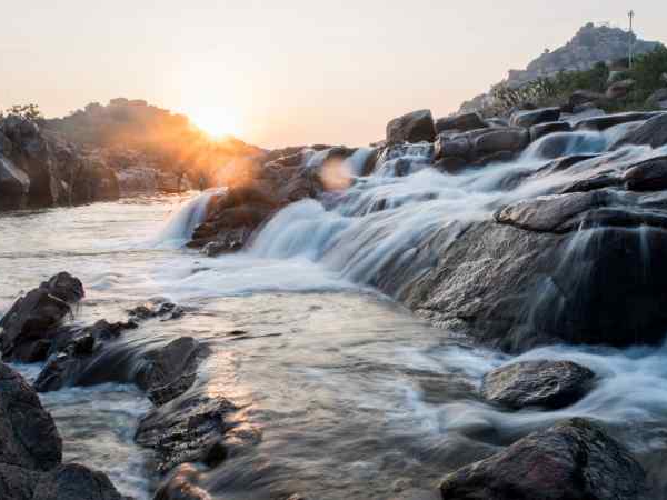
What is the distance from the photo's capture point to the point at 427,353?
24.8 ft

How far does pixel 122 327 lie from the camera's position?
29.0 feet

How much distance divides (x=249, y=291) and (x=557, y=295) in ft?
19.4

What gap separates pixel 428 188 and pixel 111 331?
974 cm

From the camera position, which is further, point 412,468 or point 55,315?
point 55,315

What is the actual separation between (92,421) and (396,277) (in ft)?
20.2

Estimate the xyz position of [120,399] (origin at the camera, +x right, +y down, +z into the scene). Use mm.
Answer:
(-2085, 1465, 6733)

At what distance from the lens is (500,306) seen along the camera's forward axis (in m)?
8.18

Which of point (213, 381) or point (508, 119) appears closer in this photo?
point (213, 381)

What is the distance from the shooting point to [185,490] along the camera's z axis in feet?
14.7

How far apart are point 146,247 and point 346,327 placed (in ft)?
42.4

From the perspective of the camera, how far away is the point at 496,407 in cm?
578

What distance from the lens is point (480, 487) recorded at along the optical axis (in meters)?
4.01

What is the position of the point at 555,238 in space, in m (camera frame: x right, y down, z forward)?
(2.65, -0.14, 8.26)

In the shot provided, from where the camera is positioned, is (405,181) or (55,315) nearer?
(55,315)

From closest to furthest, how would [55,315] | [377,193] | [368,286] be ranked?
[55,315] < [368,286] < [377,193]

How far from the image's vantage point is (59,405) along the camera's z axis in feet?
21.8

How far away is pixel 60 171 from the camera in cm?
5642

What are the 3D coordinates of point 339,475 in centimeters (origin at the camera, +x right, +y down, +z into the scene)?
(4, 152, 465)

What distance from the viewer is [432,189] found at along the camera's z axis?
635 inches

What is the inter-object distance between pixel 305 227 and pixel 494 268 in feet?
27.8

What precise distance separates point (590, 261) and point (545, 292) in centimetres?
61

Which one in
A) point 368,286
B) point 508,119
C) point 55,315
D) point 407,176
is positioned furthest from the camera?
point 508,119
